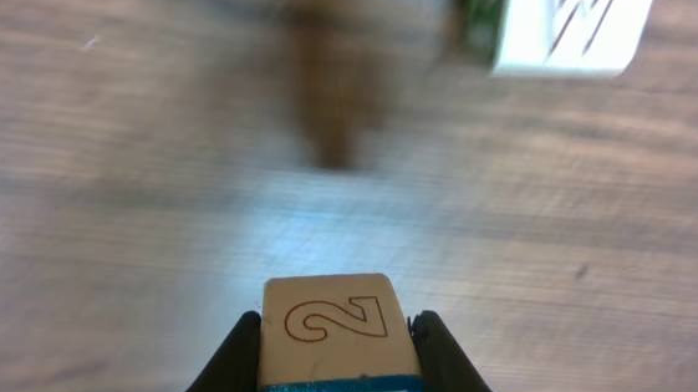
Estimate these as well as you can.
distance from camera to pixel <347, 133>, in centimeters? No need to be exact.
13 cm
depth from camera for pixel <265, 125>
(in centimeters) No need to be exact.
13 cm
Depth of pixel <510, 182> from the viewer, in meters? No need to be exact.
0.14 m
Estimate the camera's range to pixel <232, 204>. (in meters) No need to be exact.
0.14 m
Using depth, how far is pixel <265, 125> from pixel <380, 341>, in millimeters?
80 mm
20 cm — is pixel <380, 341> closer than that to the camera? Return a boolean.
true
